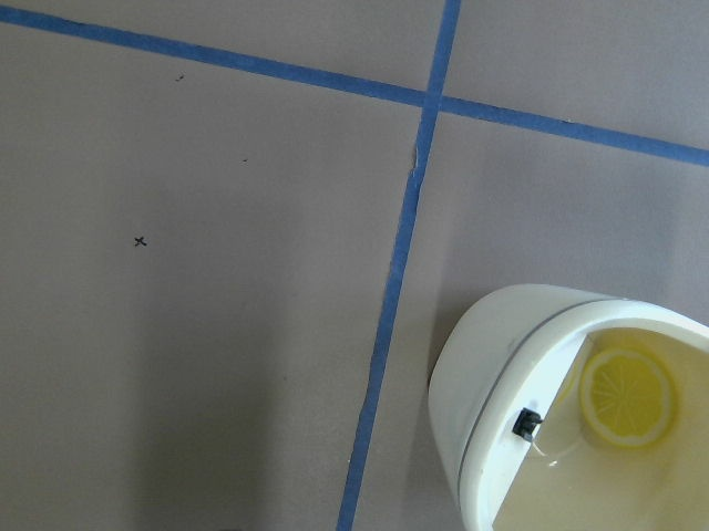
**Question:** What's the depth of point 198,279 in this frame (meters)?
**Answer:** 0.333 meters.

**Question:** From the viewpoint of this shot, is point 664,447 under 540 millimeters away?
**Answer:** Yes.

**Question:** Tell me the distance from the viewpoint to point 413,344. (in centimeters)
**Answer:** 33.9 centimeters.

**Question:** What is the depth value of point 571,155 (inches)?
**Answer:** 13.1 inches.

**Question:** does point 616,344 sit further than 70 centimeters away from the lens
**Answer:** No.

